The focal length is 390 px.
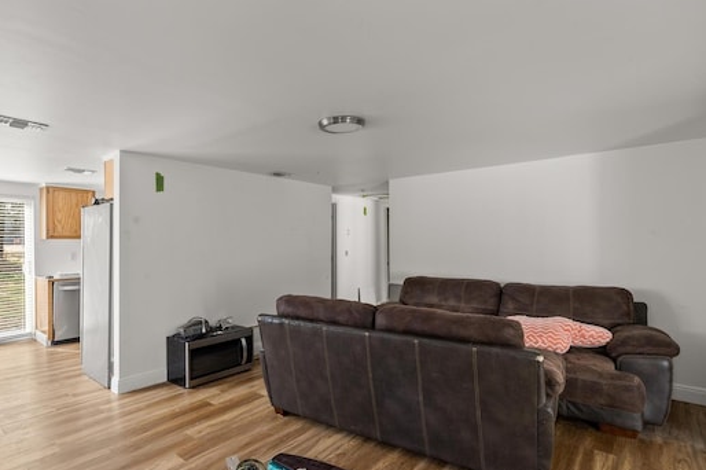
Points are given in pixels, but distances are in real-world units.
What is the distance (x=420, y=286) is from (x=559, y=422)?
1918 millimetres

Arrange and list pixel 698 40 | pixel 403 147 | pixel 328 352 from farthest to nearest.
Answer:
pixel 403 147 > pixel 328 352 > pixel 698 40

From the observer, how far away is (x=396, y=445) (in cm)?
249

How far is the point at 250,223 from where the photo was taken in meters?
4.66

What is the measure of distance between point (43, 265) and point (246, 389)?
162 inches

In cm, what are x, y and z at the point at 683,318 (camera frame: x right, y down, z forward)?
(283, 72, 354)

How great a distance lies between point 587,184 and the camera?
3.99 metres

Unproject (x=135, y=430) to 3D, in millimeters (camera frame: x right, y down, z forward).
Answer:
(-1584, 1422, 2698)

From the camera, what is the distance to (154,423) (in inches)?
111

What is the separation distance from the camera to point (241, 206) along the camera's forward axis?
4.55 meters

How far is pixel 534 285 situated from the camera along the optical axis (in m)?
4.08

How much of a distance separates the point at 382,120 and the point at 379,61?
91cm

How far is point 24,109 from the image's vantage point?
2.31 m

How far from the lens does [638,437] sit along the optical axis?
9.28 feet

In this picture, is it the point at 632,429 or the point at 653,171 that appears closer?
the point at 632,429

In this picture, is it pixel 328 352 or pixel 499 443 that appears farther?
pixel 328 352

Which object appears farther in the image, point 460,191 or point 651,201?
point 460,191

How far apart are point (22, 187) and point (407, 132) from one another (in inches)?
216

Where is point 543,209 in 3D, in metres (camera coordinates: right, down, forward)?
(1.98, -0.26, 4.23)

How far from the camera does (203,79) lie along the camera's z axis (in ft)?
6.50

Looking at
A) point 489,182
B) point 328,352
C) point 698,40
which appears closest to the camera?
point 698,40

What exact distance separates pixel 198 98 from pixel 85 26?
79 centimetres

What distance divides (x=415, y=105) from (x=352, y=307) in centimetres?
135
